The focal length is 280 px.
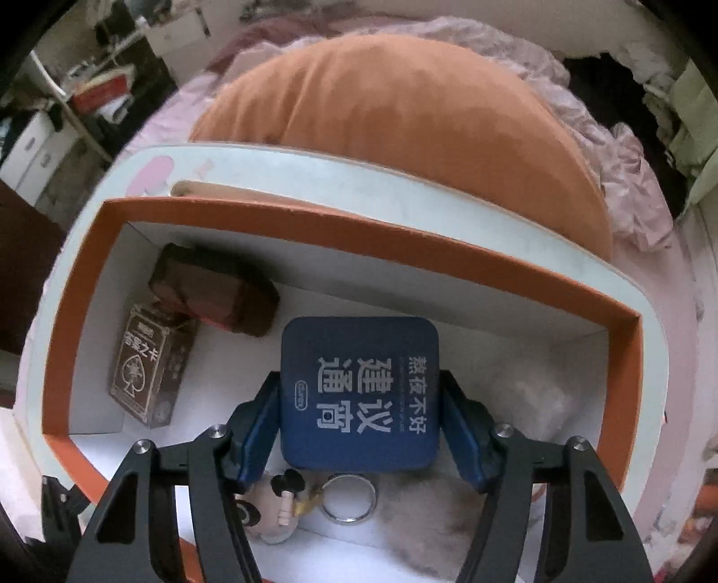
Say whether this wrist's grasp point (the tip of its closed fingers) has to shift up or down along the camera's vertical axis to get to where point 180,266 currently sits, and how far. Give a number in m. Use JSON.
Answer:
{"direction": "up", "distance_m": 0.056}

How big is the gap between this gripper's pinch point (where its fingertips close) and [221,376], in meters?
0.08

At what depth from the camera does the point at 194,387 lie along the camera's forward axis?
0.467ft

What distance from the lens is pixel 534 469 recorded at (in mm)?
60

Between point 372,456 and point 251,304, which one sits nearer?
point 372,456

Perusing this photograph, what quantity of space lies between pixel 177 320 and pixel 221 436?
90 millimetres

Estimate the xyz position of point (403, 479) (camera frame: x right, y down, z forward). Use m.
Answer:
(0.024, 0.093, 0.126)

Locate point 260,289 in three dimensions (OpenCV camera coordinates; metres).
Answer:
(-0.047, -0.008, 0.127)

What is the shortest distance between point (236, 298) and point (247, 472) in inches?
2.89

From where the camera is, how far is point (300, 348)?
113 millimetres

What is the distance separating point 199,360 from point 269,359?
0.156 ft

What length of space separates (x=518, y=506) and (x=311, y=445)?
0.268 feet

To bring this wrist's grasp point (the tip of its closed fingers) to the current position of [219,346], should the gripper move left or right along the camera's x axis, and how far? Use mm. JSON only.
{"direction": "left", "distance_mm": 84}

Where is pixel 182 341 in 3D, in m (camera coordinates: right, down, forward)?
(-0.102, 0.021, 0.135)

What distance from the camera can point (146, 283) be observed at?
131 mm

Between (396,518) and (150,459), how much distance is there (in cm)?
12.6

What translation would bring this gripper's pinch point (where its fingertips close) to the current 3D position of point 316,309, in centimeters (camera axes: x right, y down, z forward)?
(-2.5, -3.4, 2.3)

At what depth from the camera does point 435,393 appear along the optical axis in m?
0.11

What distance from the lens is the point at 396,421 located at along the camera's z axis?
105 mm

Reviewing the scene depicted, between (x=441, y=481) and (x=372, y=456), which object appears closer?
(x=372, y=456)

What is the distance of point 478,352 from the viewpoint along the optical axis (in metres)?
0.14

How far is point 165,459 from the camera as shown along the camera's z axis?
0.06 metres

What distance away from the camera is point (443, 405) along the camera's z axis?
107 mm

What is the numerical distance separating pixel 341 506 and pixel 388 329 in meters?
0.10
